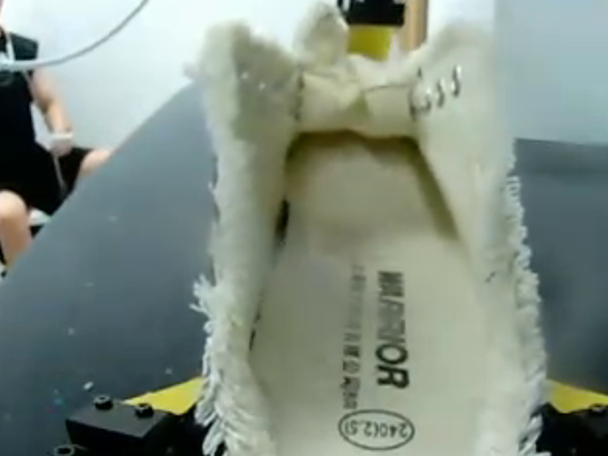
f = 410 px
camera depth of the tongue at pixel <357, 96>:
0.169 meters.
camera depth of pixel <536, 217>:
0.206 meters.
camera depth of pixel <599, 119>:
0.298 meters.
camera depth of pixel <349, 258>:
0.136 meters.
